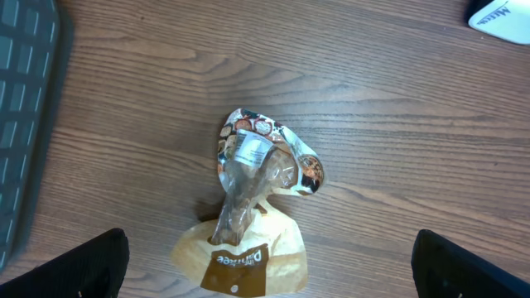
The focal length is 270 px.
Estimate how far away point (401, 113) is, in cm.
32.9
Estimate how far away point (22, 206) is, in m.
0.32
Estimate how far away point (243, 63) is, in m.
0.32
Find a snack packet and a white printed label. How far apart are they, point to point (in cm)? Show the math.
Snack packet: at (238, 253), depth ≈ 28.8 cm
White printed label: at (252, 147), depth ≈ 28.9 cm
Difference in the image plane ≈ 11.5 cm
Depth difference = 28.9 − 28.8 = 0.1 cm
Distance = √(difference in the image plane² + depth difference²) = √(11.5² + 0.1²) = 11.5 cm
